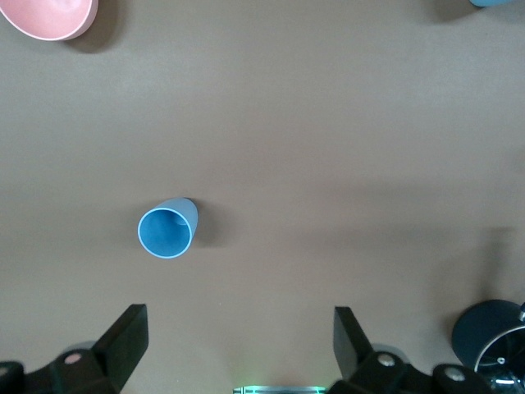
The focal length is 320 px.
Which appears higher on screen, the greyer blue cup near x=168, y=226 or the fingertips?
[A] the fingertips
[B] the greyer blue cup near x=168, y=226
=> B
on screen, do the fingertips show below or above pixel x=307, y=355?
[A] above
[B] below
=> A
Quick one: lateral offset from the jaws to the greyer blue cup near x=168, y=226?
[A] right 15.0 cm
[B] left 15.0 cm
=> B
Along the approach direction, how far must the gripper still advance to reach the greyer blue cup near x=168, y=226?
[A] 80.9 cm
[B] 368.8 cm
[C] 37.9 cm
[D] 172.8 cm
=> C
